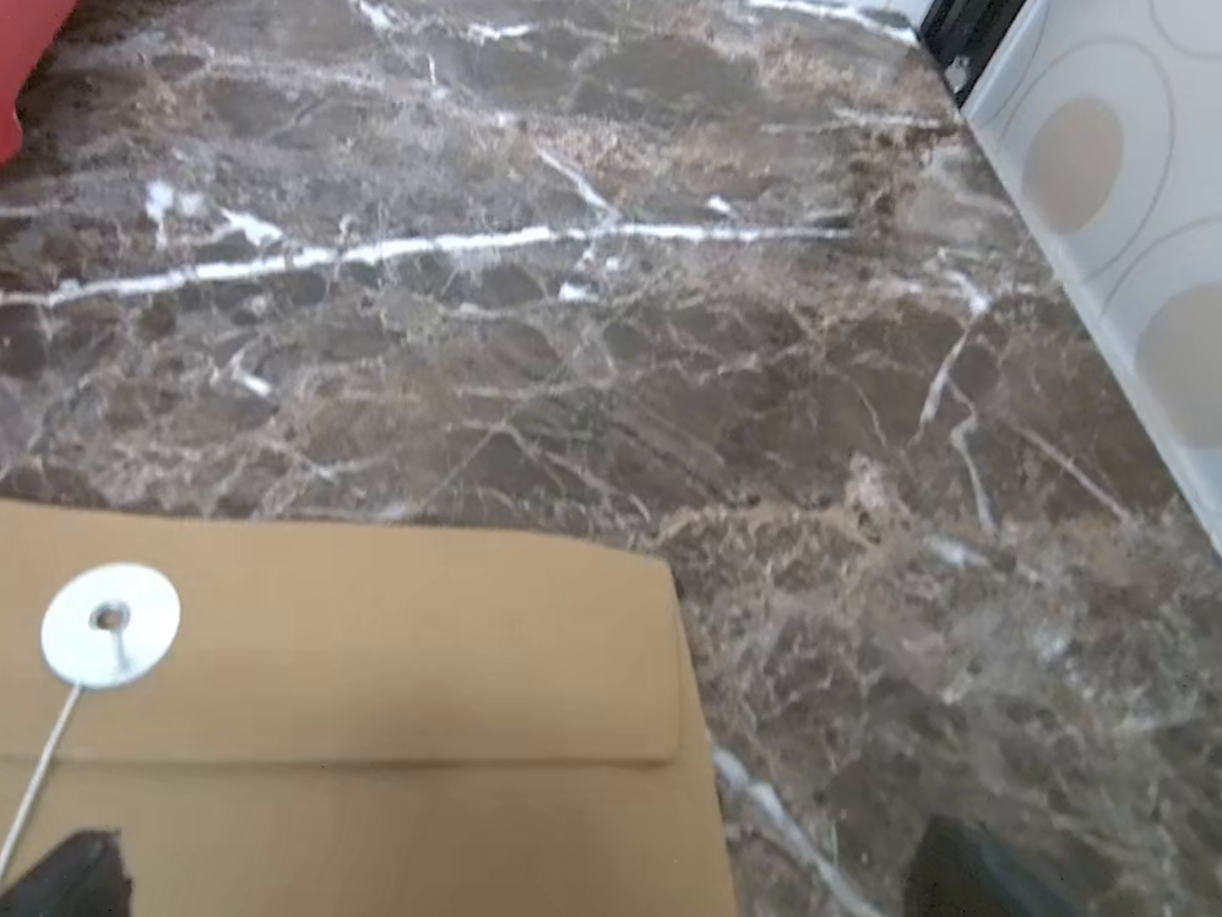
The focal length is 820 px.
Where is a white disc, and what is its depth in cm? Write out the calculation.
Position in the image: (124, 598)
Edges: (84, 572), (137, 677)
Size in pixels = √((137 − 84)² + (677 − 572)²) = 118 px
Actual size ≈ 2.4 cm
Distance from the camera = focal length × actual size / size in pixels = 820 × 2.4 / 118 = 16.7 cm
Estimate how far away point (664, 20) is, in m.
0.356
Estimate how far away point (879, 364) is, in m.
0.249
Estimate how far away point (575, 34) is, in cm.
33.8
